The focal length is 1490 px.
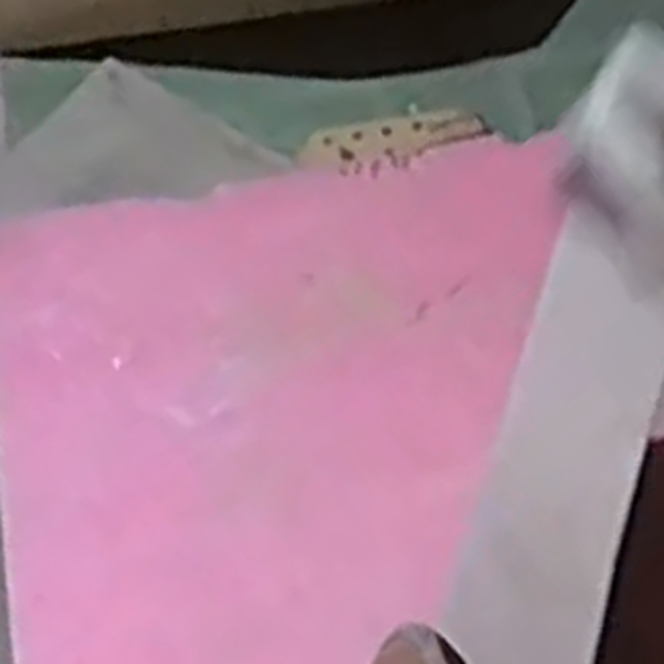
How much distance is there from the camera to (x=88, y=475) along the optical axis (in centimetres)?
71.5

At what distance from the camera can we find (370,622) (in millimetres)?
692

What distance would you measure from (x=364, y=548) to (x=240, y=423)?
86 millimetres

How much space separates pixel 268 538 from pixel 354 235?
169 millimetres

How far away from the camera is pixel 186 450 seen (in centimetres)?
72.0

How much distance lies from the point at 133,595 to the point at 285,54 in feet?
2.592

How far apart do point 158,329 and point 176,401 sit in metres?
0.042

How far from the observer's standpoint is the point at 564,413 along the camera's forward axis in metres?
0.450

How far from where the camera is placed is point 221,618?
2.253 ft

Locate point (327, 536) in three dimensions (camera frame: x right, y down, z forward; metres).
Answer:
(-0.002, 0.097, 0.709)

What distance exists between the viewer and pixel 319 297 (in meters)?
0.763

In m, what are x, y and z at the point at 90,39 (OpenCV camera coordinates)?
(-0.212, -0.257, 1.299)

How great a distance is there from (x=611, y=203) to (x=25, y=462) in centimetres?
37.3

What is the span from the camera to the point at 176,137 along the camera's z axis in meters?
0.812

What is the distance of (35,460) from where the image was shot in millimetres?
720

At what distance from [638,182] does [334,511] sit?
32.0 centimetres

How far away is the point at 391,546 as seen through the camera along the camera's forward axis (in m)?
0.712

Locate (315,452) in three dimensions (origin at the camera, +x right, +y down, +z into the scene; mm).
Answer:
(-8, 58, 727)
